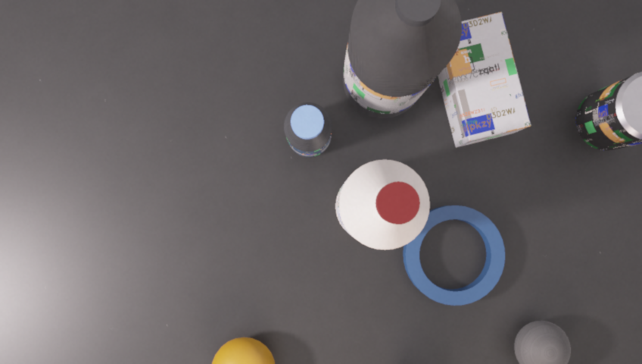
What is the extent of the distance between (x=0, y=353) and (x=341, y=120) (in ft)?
1.466

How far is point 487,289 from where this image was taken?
806mm

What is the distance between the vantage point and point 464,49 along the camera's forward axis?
76.2 centimetres

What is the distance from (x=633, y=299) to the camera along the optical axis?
0.830m

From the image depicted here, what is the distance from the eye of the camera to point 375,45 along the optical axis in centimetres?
58.5

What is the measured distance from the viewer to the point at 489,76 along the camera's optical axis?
0.761 meters

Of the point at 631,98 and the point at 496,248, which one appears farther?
the point at 496,248

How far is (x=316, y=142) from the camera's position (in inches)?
28.67

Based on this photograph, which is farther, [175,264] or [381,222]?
[175,264]

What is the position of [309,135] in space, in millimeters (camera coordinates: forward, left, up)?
(701, 11, 43)

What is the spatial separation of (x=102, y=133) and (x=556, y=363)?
0.535 metres

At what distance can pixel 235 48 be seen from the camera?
84.1cm

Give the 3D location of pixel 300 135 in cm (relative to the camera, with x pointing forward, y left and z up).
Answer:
(70.1, 1.8, 4.3)

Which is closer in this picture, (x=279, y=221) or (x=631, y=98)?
(x=631, y=98)

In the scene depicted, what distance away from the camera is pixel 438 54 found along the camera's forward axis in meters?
0.587

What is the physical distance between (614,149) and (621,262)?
12.4 centimetres
